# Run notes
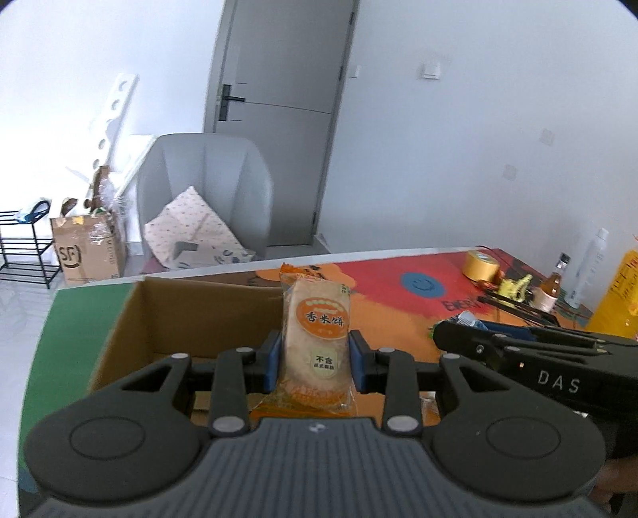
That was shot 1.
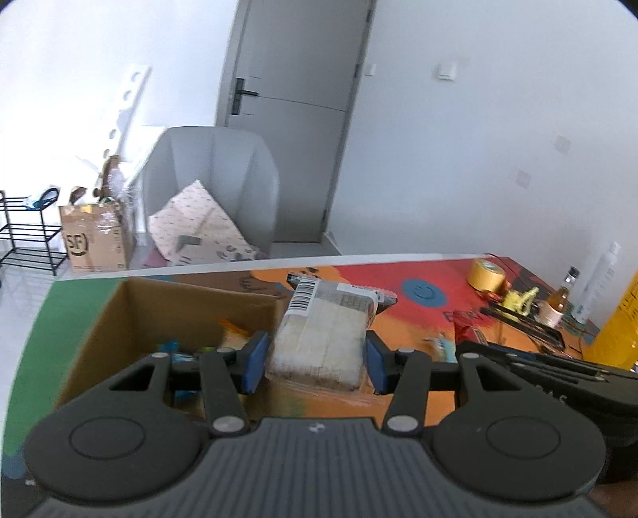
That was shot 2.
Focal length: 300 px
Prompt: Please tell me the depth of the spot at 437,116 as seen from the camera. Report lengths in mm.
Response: 1153

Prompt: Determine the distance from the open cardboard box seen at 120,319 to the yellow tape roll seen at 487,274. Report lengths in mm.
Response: 639

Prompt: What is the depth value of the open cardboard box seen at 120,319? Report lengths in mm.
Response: 231

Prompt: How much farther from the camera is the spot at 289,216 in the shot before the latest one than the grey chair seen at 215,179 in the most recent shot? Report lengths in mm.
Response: 1158

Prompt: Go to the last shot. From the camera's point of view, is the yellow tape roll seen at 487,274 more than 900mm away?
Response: No.

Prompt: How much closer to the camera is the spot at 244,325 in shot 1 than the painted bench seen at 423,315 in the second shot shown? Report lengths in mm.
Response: 180

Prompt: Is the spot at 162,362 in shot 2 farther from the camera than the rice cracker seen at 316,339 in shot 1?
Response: No.

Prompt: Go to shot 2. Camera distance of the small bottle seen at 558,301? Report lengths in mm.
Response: 468

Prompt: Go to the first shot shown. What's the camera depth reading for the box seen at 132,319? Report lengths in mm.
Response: 223

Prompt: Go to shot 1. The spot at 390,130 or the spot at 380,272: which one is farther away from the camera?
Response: spot at 390,130

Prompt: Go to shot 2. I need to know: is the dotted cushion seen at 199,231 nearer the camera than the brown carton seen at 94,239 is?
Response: Yes.

